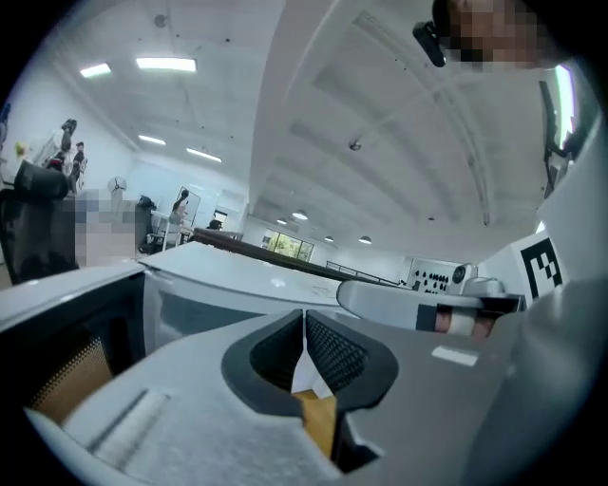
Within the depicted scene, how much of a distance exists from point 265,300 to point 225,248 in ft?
2.70

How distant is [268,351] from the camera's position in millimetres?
67

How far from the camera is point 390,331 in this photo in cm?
6.3

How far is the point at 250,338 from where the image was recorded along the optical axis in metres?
0.06

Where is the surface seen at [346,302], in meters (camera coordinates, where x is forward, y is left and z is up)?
(0.120, -0.038, -0.056)

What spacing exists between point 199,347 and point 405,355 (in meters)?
0.09

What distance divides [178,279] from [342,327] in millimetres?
181

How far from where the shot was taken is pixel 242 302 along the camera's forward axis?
0.17 m

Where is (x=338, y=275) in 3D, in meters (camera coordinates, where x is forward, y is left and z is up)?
(1.122, -0.278, -0.292)

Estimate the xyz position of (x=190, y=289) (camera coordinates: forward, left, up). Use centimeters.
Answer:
(14.0, 13.7, -6.1)

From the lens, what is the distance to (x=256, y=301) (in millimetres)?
177

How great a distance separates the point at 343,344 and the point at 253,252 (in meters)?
0.92

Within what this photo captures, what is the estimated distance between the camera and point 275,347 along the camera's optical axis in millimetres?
73

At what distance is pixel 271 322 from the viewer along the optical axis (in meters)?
0.09

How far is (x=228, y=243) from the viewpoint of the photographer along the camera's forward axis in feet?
2.82

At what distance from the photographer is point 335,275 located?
1109 mm
